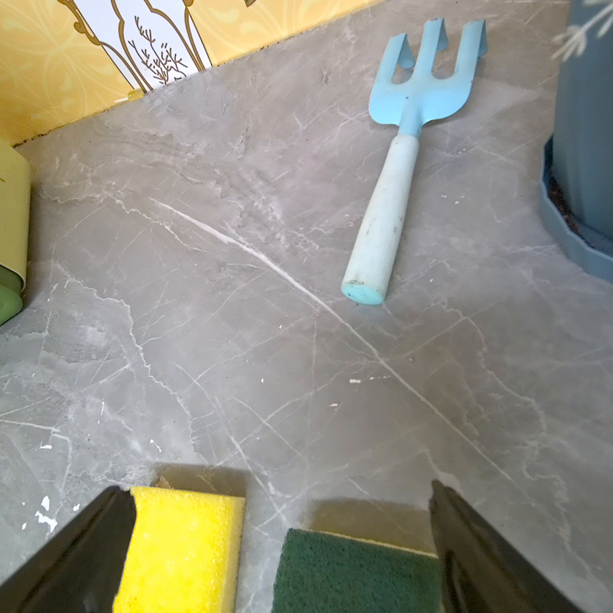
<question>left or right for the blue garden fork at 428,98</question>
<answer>The answer is right.</answer>
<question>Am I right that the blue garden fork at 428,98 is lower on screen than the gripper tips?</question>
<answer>No.</answer>
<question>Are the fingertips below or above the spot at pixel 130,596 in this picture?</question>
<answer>In the picture, the fingertips are above the spot at pixel 130,596.</answer>
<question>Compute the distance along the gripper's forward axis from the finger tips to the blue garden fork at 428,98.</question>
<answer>About 19.6 centimetres, forward only.</answer>
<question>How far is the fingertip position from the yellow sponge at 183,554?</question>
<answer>About 11.9 centimetres.</answer>
